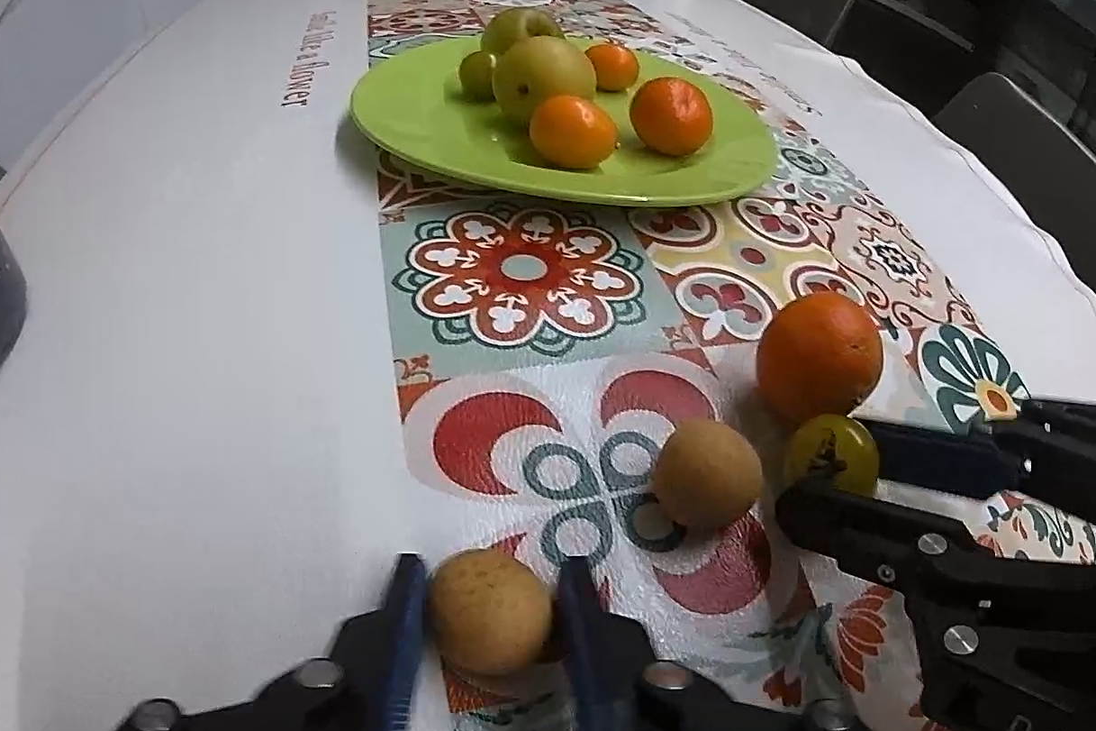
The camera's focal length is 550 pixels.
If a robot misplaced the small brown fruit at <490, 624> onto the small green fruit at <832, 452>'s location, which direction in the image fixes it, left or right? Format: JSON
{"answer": "left"}
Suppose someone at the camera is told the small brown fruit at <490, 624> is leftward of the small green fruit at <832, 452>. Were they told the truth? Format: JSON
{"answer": "yes"}
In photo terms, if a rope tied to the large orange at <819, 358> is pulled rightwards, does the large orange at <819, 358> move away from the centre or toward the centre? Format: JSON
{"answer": "away from the centre"}
